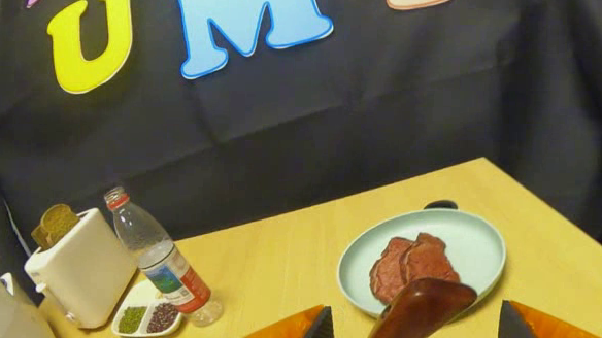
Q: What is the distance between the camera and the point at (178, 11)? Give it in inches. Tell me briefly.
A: In camera coordinates, the point at (178, 11) has a depth of 26.8 inches.
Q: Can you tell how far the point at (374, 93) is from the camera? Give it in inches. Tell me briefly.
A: The distance between the lens and the point at (374, 93) is 26.8 inches.
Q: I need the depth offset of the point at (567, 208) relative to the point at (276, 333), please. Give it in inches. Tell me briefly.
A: Depth-wise, the point at (567, 208) exceeds the point at (276, 333) by 18.8 inches.
